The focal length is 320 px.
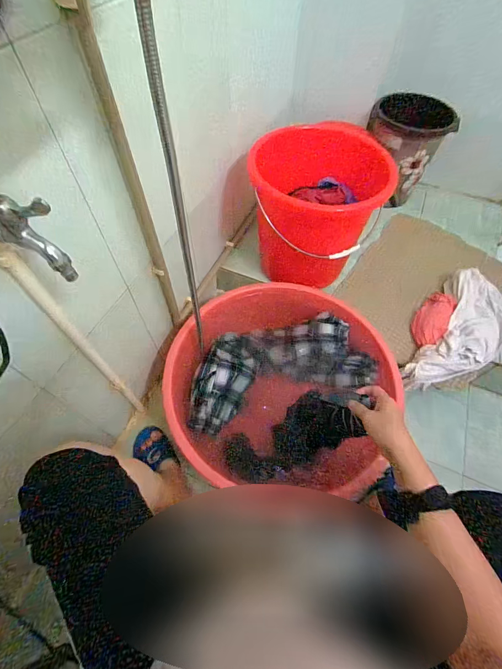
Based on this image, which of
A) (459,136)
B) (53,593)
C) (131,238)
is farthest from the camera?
(459,136)

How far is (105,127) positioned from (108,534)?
58.2cm

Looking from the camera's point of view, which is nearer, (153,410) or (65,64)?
(65,64)

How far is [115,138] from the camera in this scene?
0.487 m

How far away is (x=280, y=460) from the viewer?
72.6 centimetres

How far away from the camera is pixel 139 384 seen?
2.798 feet

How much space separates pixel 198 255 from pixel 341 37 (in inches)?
34.43

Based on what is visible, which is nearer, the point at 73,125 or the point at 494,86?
the point at 73,125

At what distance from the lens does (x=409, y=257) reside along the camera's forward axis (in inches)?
46.84

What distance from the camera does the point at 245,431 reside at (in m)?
0.752

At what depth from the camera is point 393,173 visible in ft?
2.489

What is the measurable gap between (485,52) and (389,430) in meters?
1.419

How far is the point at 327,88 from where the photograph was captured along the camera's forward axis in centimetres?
114.5

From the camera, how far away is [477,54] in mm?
1105

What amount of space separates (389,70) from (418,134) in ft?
0.973

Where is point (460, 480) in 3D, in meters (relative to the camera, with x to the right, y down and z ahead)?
(0.575, 0.402, 0.871)

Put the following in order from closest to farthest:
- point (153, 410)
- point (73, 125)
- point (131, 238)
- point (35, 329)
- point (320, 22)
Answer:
point (73, 125) → point (35, 329) → point (131, 238) → point (153, 410) → point (320, 22)

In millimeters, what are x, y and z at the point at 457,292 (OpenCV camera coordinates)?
(616, -124, 945)

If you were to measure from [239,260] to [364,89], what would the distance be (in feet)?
2.485

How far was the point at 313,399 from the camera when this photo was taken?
0.783m

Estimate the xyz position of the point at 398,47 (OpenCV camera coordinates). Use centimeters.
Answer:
(49.0, -95.3, 105.3)

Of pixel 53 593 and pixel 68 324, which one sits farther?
pixel 68 324

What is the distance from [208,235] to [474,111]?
3.828 ft
